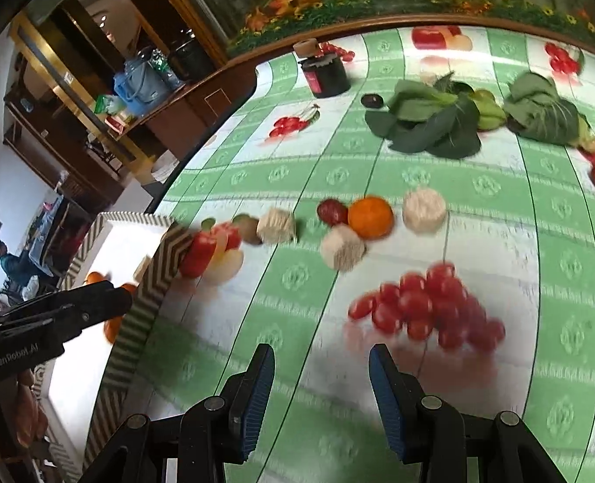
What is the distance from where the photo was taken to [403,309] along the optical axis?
0.147 meters

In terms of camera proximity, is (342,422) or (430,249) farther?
(430,249)

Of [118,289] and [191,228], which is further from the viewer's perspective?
[191,228]

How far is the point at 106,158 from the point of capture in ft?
11.310

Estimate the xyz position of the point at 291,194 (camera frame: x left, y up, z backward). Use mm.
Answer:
(6, 44, -247)

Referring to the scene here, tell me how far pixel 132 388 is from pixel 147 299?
92mm

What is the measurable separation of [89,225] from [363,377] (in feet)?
13.499

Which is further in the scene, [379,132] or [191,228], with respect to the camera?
[191,228]

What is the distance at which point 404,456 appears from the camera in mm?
52

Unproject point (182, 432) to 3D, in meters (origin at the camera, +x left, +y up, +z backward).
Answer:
(0.034, -0.051, -0.056)

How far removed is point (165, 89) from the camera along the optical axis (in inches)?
47.79

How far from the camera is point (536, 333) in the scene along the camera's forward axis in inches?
3.99

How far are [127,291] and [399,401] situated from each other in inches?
6.71

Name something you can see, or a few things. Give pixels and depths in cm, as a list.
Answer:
- red date (331,212): 19.3 cm
- dark jar (323,75): 31.8 cm

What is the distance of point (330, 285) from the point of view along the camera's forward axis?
0.177m

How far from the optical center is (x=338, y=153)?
0.840 ft

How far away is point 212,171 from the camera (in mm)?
349

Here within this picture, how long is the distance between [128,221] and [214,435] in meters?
0.343
